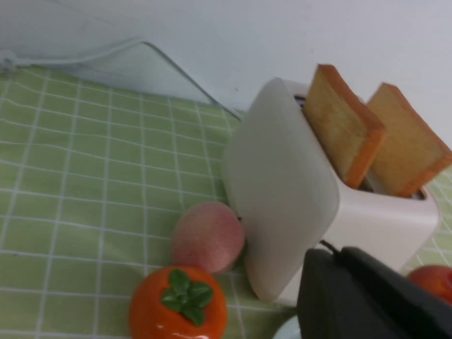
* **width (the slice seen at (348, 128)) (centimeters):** 5.6
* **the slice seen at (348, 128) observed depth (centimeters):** 39.5
